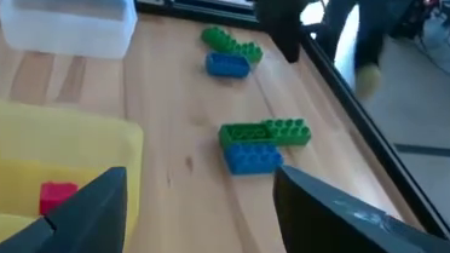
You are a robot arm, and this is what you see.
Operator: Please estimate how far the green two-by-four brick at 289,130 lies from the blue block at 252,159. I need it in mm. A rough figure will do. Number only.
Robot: 88
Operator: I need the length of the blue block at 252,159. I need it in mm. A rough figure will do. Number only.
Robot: 68
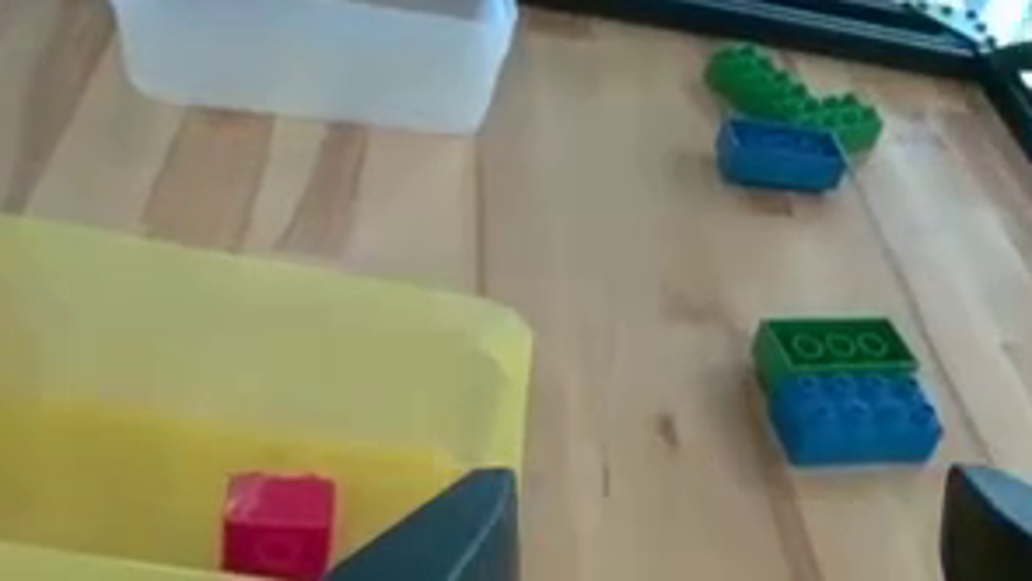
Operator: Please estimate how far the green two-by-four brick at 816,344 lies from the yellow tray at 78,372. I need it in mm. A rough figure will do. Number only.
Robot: 280
